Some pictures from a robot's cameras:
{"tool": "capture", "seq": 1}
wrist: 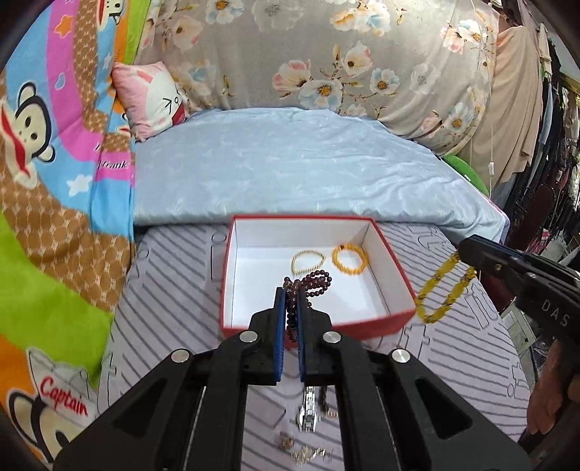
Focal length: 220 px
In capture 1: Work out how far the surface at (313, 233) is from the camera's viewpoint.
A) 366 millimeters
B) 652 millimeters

A

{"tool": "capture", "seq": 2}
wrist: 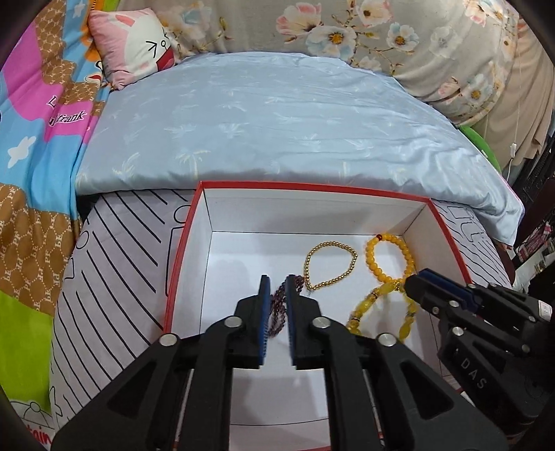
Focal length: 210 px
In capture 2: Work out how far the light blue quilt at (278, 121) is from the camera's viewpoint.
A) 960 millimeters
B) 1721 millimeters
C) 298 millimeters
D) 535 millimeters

C

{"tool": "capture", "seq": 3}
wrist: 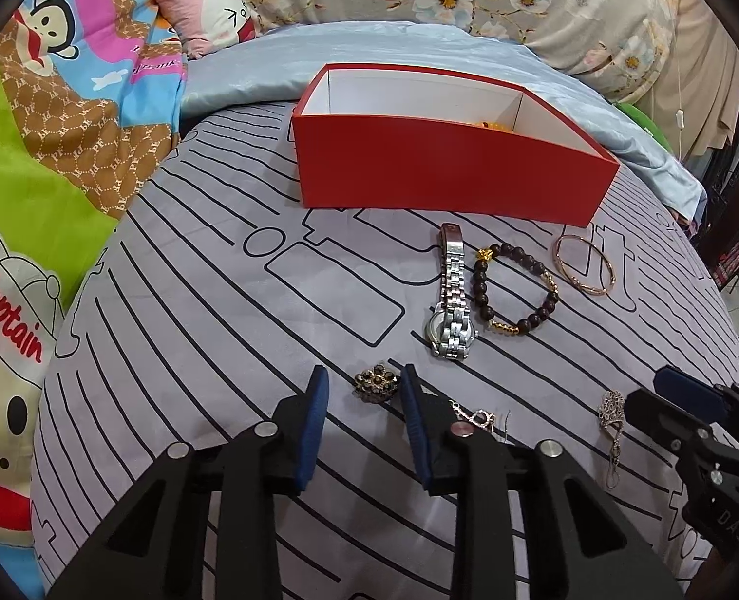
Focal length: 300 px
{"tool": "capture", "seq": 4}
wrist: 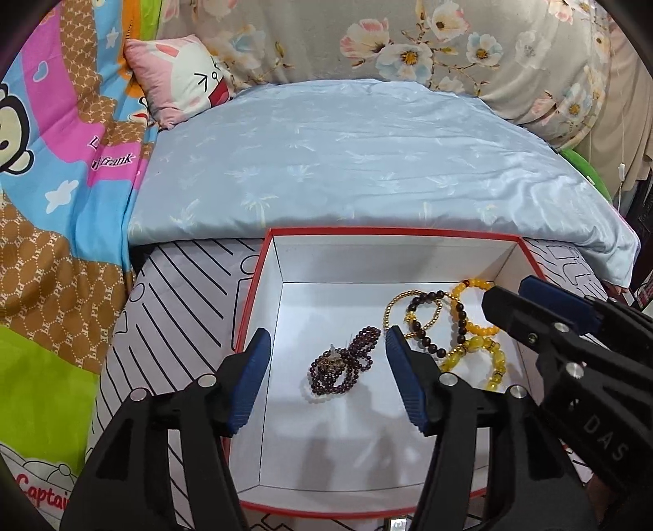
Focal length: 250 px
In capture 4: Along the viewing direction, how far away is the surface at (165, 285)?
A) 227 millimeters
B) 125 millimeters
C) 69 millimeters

A

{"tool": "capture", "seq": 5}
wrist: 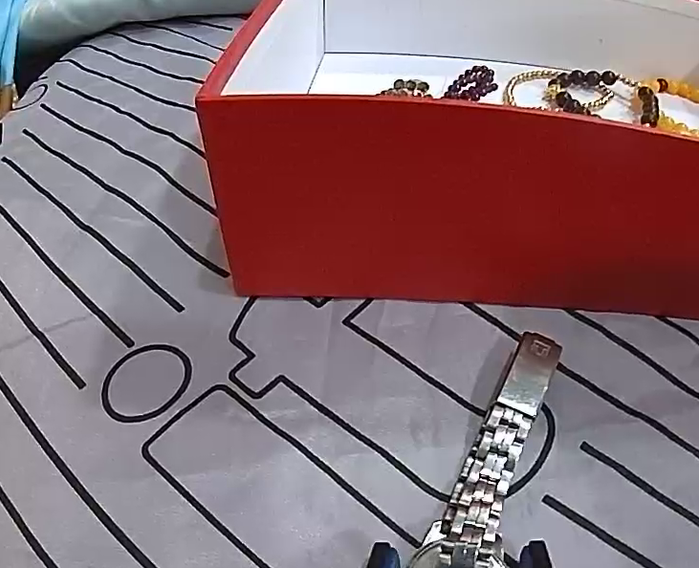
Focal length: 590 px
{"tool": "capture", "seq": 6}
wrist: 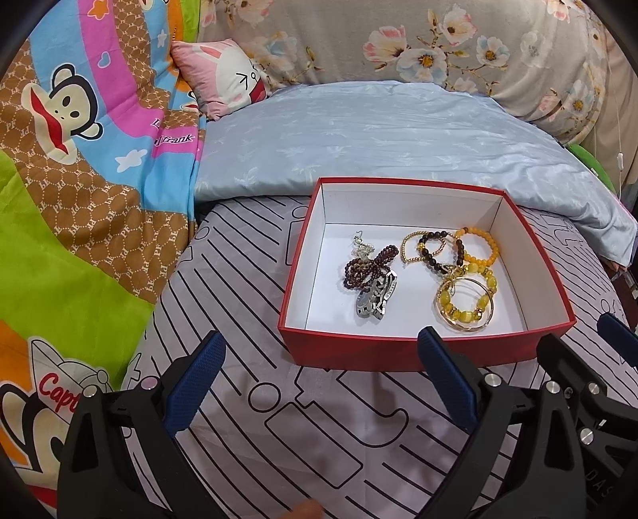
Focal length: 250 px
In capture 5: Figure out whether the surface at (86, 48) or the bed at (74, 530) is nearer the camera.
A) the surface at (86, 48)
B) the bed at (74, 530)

B

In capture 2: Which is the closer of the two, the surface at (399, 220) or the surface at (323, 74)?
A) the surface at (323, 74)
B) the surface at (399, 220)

B

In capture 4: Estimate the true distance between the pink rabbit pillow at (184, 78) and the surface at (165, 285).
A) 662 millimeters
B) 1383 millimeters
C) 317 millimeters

A

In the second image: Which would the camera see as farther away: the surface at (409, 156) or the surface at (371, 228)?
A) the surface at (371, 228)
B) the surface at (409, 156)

B

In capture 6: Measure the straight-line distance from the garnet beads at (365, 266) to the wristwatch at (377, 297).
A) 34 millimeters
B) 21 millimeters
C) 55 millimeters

A

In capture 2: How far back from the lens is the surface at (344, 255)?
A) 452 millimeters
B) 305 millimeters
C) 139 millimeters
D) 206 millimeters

D

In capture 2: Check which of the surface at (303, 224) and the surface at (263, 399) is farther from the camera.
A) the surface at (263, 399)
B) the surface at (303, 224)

B

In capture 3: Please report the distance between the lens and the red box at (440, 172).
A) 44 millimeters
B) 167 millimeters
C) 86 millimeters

B

